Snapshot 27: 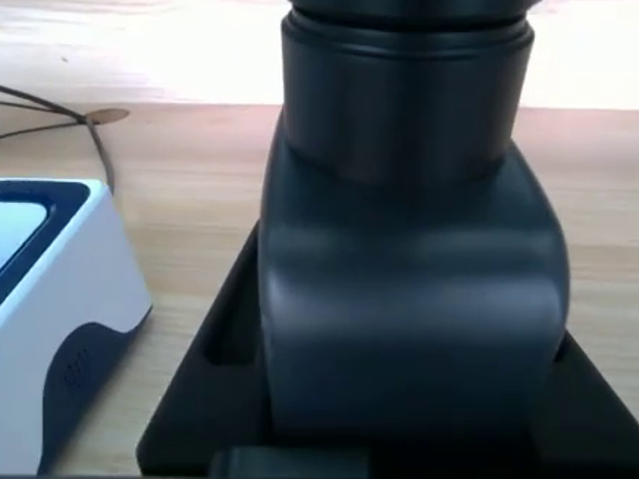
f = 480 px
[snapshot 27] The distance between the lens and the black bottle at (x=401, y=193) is 6.2 cm.
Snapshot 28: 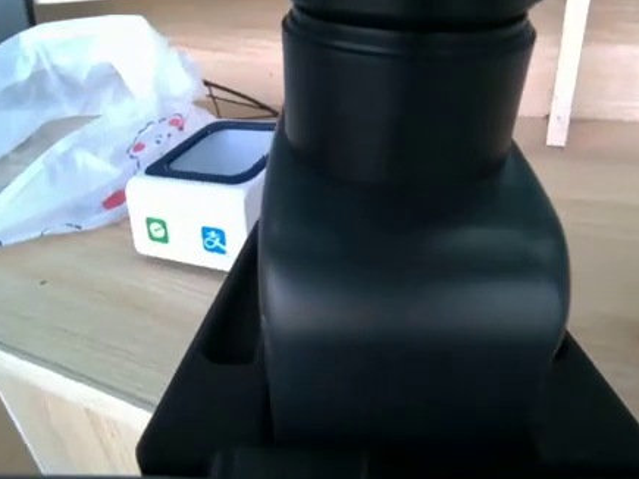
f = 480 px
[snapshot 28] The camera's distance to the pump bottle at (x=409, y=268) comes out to 5.6 cm.
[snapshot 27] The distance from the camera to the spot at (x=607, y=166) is 32.5 cm.
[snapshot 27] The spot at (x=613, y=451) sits 6.5 cm from the camera.
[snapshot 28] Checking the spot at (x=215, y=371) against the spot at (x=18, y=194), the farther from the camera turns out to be the spot at (x=18, y=194).
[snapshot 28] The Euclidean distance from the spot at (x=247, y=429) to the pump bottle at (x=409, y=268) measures 3.6 cm.
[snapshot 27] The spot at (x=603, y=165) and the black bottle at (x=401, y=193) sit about 32.4 cm from each other.
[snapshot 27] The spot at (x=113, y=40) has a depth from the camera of 47.0 cm.
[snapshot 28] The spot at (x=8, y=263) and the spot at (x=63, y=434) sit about 14.1 cm from each other.
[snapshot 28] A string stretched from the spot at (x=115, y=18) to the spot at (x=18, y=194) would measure 25.3 cm.
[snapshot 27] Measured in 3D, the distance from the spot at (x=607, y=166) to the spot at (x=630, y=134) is 6.2 cm.
